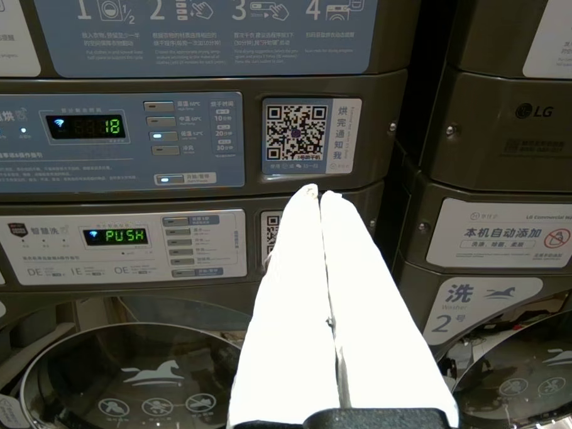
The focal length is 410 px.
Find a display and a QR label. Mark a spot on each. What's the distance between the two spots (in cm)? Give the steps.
Display: at (70, 126), depth ≈ 38.3 cm
QR label: at (296, 121), depth ≈ 41.2 cm
Gap in the image plane ≈ 21.2 cm
Depth gap = 41.2 - 38.3 = 2.9 cm
Distance = sqrt(gap in the image plane^2 + depth gap^2) = sqrt(21.2^2 + 2.9^2) = 21.4 cm
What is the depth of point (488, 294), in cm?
58.2
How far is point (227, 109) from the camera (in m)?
0.39
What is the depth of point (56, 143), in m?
0.39
